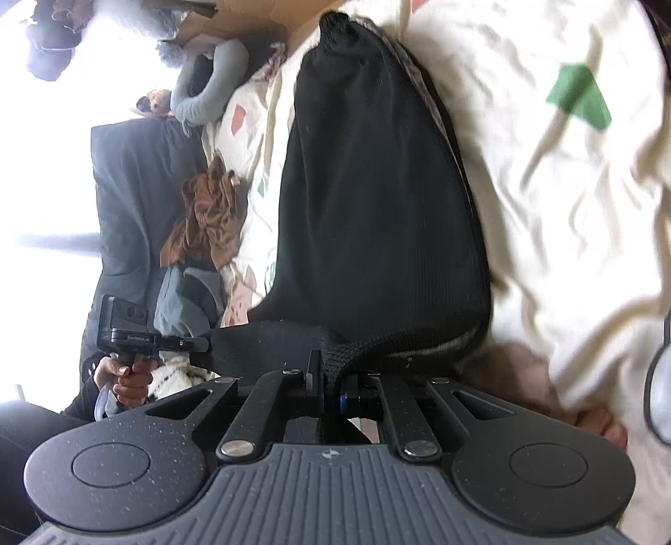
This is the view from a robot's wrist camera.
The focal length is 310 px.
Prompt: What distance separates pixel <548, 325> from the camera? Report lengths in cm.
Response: 14.2

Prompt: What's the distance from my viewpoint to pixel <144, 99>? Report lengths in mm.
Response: 796

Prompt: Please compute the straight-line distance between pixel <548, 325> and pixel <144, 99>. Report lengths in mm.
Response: 1214

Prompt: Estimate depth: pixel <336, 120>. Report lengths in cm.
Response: 32.8

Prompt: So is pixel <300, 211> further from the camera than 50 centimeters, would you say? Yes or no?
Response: no

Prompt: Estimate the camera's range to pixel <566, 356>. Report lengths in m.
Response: 0.126

